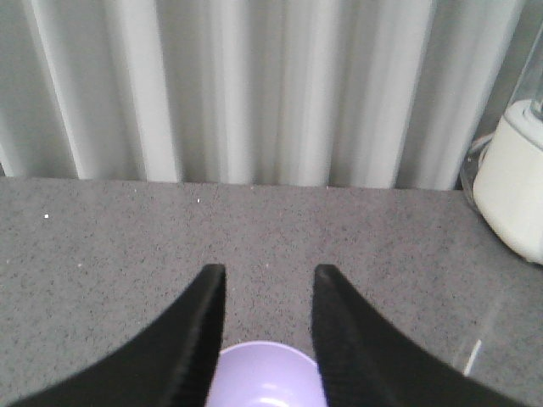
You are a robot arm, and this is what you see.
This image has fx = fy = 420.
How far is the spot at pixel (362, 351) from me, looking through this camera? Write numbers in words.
eight centimetres
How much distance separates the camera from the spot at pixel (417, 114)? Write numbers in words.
sixty-eight centimetres
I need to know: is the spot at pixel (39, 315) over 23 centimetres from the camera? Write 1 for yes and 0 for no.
1
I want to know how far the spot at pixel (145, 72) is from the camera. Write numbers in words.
sixty-two centimetres
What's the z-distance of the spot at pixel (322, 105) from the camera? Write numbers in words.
sixty-four centimetres
